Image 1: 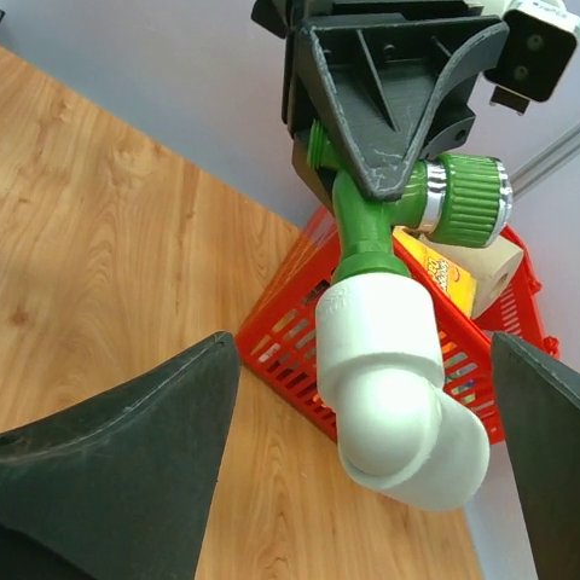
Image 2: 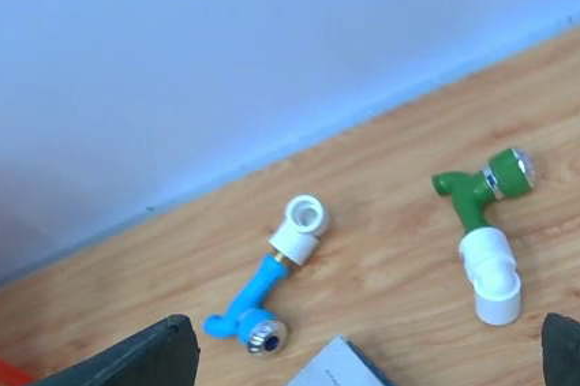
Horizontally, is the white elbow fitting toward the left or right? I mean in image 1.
right
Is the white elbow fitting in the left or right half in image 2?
right
